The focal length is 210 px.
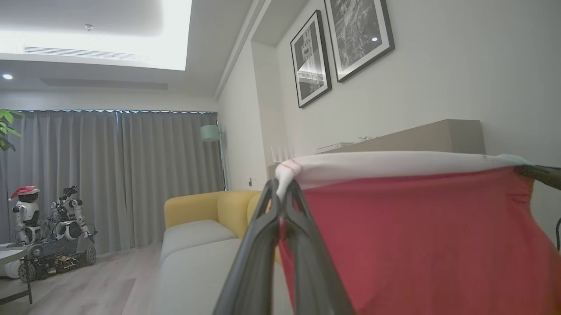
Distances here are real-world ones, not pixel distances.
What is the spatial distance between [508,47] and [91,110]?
4.266 m

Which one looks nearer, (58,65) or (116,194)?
(58,65)

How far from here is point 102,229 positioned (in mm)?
2919

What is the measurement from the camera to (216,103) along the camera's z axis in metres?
3.870

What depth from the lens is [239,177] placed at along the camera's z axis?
2867mm

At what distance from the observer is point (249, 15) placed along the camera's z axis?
2.002 m

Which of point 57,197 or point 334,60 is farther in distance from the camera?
point 57,197

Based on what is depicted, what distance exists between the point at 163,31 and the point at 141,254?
2.681 m

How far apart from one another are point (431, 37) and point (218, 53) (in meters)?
2.402

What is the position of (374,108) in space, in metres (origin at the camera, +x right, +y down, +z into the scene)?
(0.539, -0.335, 1.223)

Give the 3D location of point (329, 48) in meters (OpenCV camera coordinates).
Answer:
(0.348, -0.841, 1.501)

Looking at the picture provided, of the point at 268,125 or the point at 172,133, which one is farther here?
the point at 172,133

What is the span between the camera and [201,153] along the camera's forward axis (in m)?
3.673

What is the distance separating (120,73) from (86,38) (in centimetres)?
56.5

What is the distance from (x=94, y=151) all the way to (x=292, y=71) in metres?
3.056

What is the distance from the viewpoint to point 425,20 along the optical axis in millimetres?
924

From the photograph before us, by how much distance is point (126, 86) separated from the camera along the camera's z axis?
3.111 metres

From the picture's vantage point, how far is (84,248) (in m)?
2.514

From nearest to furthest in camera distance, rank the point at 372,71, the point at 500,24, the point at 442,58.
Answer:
the point at 500,24 → the point at 442,58 → the point at 372,71

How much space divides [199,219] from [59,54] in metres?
2.498

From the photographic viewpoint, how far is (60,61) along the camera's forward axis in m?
2.301

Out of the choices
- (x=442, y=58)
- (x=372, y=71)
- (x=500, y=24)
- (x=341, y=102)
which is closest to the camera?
(x=500, y=24)

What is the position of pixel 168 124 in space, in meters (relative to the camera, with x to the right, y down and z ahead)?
(-1.848, -0.710, 3.516)
